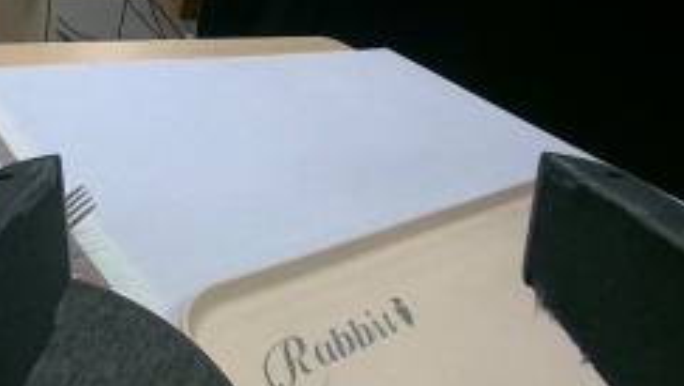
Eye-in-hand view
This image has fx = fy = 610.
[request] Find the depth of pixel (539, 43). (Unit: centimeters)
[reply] 123.0 cm.
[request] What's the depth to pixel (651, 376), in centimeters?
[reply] 8.2 cm.
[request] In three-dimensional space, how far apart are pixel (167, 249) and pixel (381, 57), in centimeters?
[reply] 49.3 cm.
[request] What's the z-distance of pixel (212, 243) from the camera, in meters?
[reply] 0.339 m.
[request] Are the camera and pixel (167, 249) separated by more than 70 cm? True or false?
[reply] False.
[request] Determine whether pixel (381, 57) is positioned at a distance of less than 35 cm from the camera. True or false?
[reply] False.
